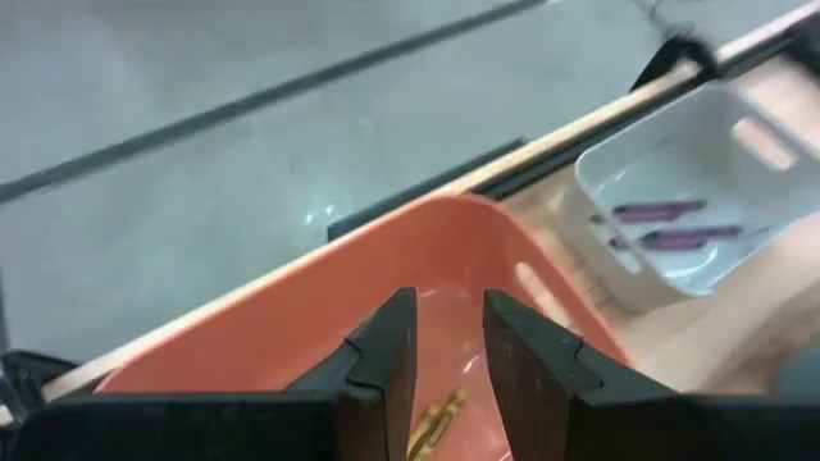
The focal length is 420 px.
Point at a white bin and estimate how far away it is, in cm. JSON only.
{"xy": [682, 155], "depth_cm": 43.1}
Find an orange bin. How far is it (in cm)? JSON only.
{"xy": [449, 247], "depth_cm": 31.0}
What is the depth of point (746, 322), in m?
0.361
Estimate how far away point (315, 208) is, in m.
1.355
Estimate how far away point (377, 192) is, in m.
1.386
